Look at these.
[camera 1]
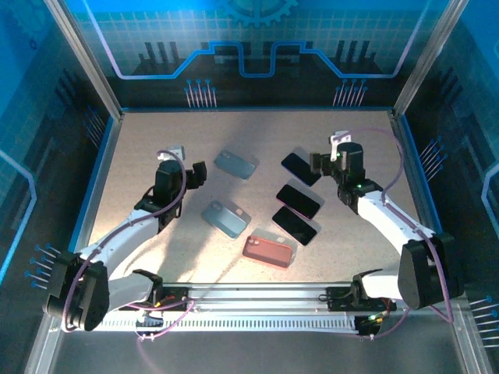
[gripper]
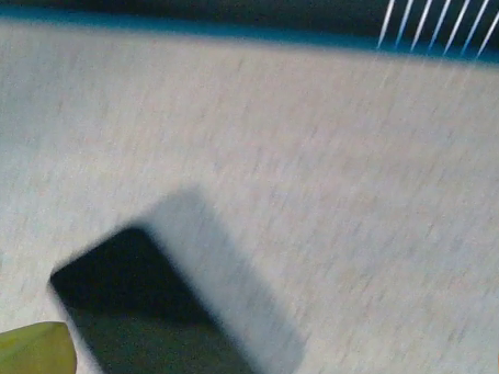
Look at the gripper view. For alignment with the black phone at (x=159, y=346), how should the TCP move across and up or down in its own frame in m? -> 0.072 left, then 0.123 down
